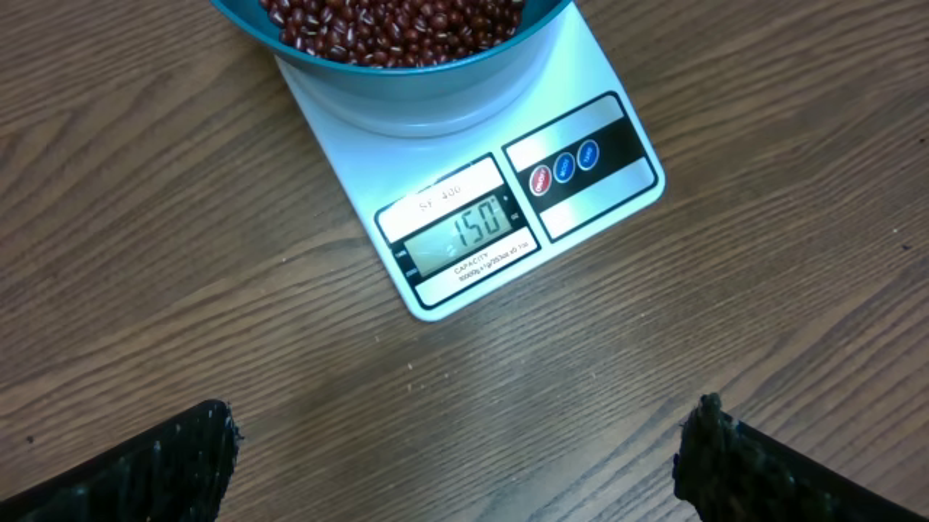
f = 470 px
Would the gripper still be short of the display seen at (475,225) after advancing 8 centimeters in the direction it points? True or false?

true

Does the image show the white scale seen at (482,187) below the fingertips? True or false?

false

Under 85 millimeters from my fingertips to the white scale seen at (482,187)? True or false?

false

